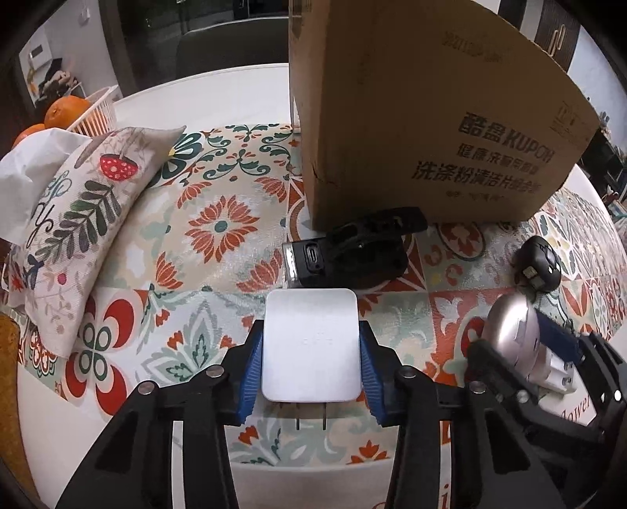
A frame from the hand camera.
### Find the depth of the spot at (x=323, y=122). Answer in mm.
I'd estimate 82 millimeters.

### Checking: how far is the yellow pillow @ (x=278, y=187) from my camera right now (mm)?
No yellow pillow in view, so I can't say.

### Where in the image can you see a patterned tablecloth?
(x=220, y=227)

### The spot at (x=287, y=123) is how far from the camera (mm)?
That's 222 millimeters.

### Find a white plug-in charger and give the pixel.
(x=312, y=345)

